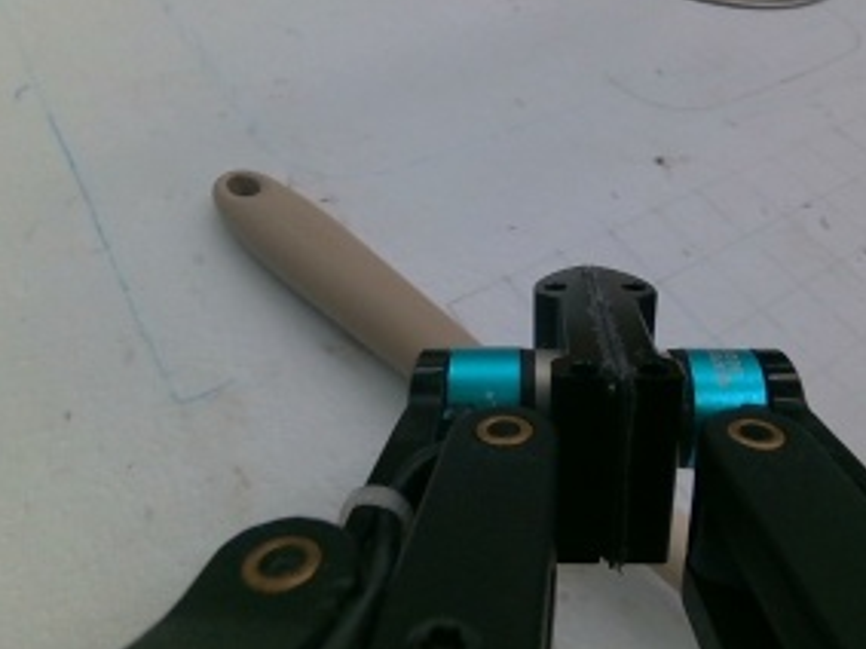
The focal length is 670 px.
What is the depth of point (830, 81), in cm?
28.6
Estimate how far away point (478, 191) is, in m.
0.217
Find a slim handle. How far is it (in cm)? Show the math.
Location: (295, 240)
Endpoints: (313, 302), (361, 242)
Span in the image = √((361 - 313)² + (302 - 242)²) = 77 px
True span ≈ 2.0 cm
Distance from the camera = focal length · true span / span in the image = 670 · 2.0 / 77 = 17.4 cm
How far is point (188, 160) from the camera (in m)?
0.211
